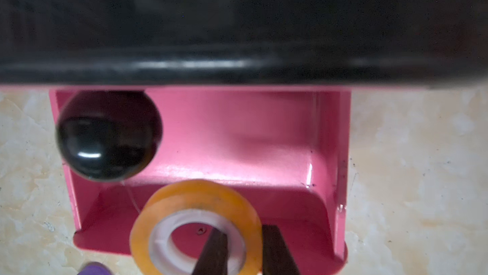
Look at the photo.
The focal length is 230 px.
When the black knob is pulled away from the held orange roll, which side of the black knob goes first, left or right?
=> left
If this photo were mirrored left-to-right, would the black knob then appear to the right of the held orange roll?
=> yes
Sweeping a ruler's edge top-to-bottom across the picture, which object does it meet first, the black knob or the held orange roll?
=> the black knob
